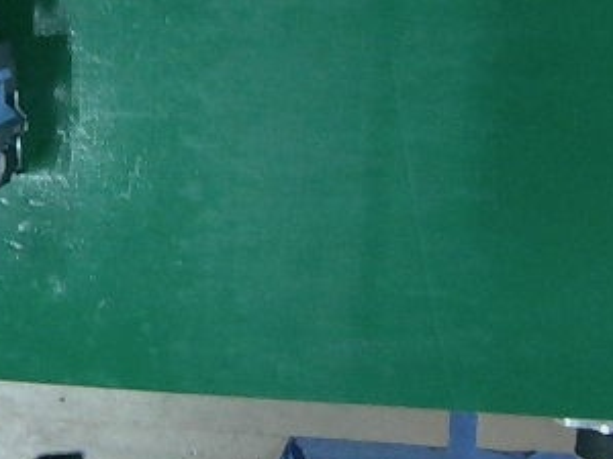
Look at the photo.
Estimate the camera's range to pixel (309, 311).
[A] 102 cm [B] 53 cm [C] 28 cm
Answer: [C]
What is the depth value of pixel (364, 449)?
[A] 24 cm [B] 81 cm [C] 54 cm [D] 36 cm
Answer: [D]
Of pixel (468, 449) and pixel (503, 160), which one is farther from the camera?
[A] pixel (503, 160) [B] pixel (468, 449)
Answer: [B]
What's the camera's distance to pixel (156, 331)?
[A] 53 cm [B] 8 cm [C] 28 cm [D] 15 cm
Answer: [C]
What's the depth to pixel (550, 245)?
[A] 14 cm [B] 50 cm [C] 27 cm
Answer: [C]
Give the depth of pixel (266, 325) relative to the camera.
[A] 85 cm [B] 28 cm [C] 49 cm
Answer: [B]
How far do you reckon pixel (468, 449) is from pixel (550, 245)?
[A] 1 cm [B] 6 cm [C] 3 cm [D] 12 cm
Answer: [D]
